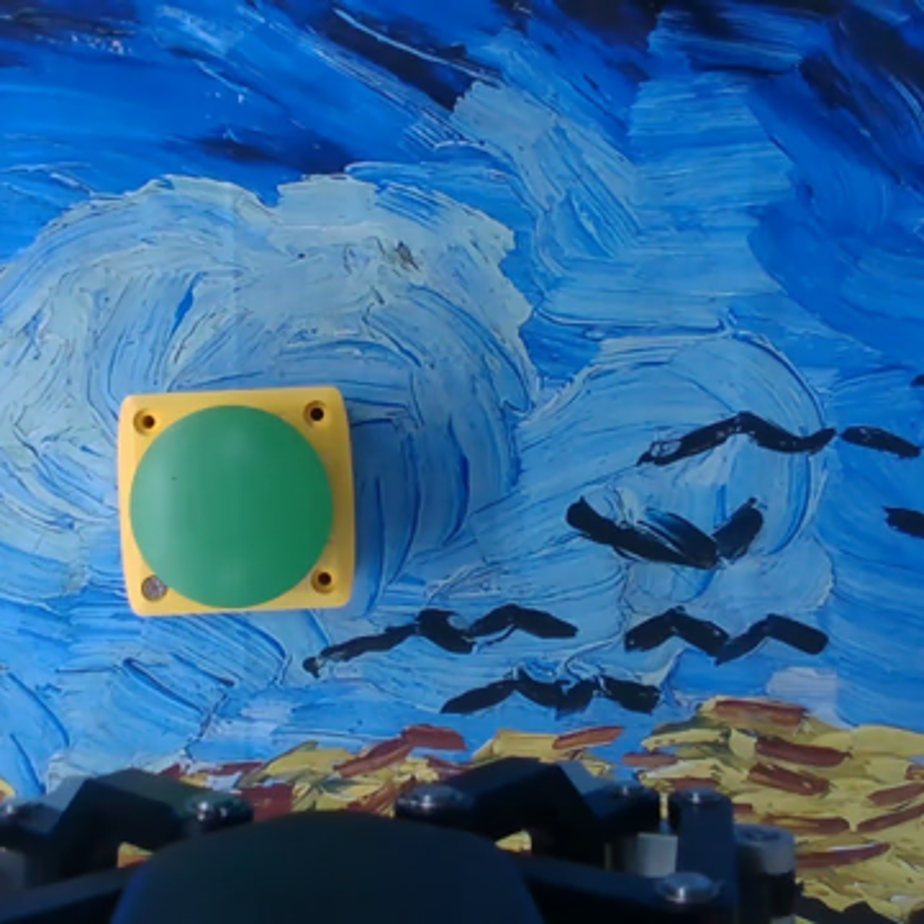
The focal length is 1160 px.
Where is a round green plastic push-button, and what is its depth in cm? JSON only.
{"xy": [229, 486], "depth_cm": 33.8}
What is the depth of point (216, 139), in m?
0.426
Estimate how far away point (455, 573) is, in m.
0.427
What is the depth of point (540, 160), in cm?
42.8
